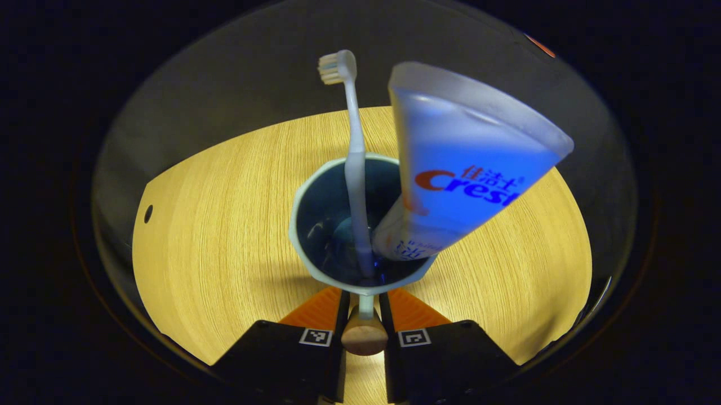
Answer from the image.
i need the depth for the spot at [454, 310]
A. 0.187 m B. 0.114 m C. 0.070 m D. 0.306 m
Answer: A. 0.187 m
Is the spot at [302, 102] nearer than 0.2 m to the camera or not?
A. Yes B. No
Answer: B. No
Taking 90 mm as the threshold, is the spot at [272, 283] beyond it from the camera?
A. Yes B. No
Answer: A. Yes
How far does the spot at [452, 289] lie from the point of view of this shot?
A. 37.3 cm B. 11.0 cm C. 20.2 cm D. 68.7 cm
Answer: C. 20.2 cm
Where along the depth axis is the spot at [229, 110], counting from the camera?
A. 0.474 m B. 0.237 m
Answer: B. 0.237 m
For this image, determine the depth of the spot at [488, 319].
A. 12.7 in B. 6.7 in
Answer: B. 6.7 in
